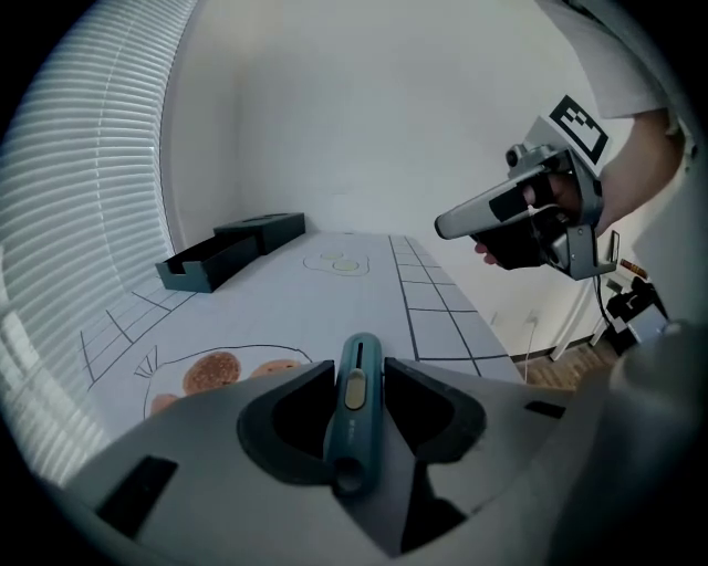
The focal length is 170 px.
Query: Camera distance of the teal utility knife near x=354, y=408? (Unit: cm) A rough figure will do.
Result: 7 centimeters.
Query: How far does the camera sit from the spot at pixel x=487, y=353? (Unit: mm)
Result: 121 millimeters.
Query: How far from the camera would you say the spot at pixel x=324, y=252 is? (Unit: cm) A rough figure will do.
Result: 35 centimeters.
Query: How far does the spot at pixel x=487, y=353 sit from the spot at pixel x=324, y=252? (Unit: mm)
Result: 317 millimeters.
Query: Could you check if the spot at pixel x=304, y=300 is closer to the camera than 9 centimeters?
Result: No.
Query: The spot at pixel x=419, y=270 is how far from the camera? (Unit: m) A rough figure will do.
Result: 0.28 meters.
